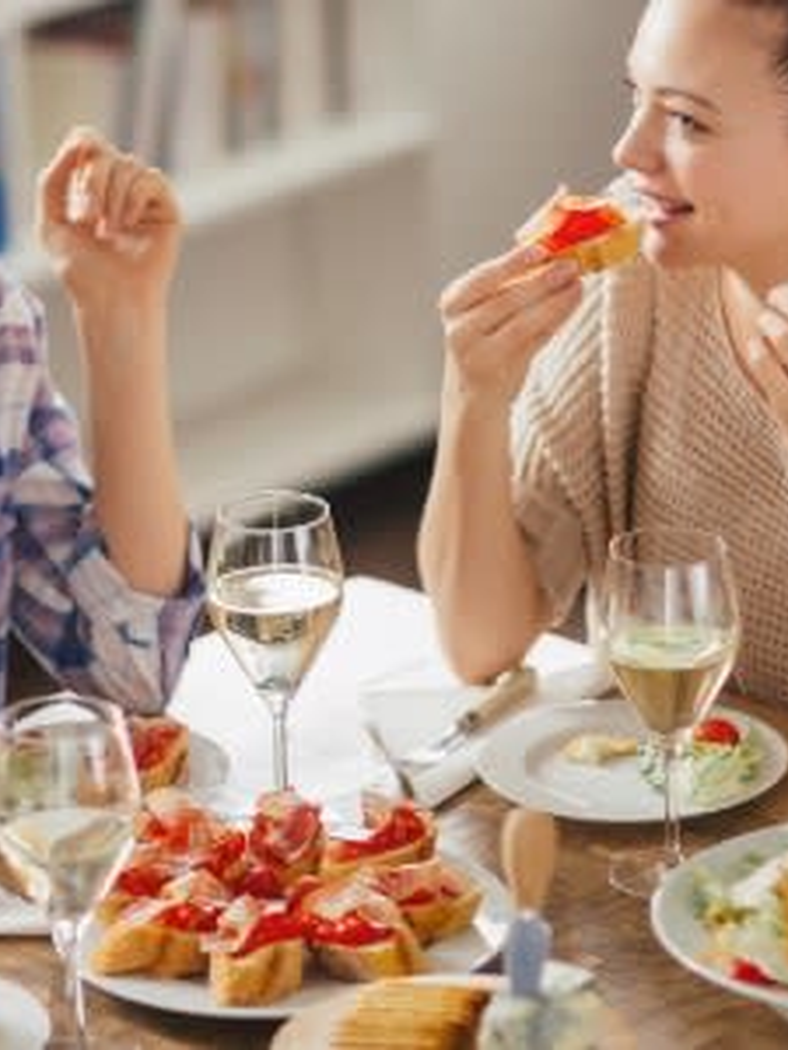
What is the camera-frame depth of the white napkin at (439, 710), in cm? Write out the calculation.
Edges: (392, 775), (591, 649)
Real size parallel to the image plane: about 16.9 cm
Apparent size = sqrt((591 - 392)^2 + (775 - 649)^2) = 236 px
Focal length: about 3070 px
Depth = focal length * real size / apparent size = 3070 * 16.9 / 236 = 219.8 cm
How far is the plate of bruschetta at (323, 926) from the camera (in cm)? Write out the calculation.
Edges: (98, 904), (505, 920)
Real size parallel to the image plane: about 24.3 cm
Apparent size = sqrt((505 - 98)^2 + (920 - 904)^2) = 407 px
Depth = focal length * real size / apparent size = 3070 * 24.3 / 407 = 183.3 cm
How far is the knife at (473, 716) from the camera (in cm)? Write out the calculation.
Edges: (411, 768), (534, 669)
Real size parallel to the image plane: about 11.2 cm
Apparent size = sqrt((534 - 411)^2 + (768 - 669)^2) = 158 px
Depth = focal length * real size / apparent size = 3070 * 11.2 / 158 = 217.6 cm
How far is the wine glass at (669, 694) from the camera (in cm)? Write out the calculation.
Edges: (646, 528), (644, 893)
Real size parallel to the image plane: about 22.4 cm
Apparent size = sqrt((646 - 644)^2 + (893 - 528)^2) = 365 px
Depth = focal length * real size / apparent size = 3070 * 22.4 / 365 = 188.4 cm
